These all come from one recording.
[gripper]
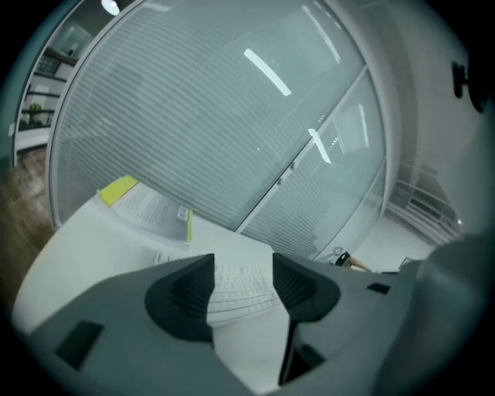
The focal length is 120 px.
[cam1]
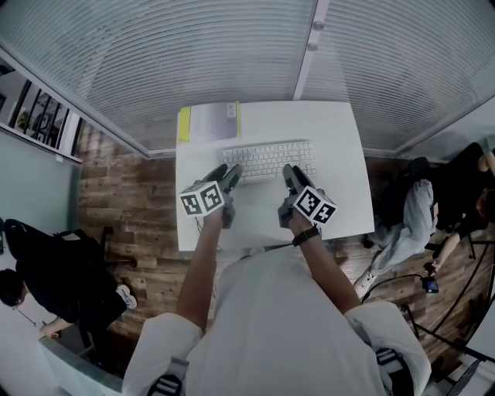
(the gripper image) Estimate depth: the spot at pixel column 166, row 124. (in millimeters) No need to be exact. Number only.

282

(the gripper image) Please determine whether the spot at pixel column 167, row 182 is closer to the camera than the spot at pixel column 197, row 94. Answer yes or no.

no

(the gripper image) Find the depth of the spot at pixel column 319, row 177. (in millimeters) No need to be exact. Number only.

573

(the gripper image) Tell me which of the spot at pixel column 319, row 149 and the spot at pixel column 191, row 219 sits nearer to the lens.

spot at pixel column 191, row 219

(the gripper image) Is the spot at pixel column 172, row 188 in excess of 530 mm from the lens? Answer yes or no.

no

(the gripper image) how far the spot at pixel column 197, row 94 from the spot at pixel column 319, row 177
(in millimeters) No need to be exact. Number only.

651

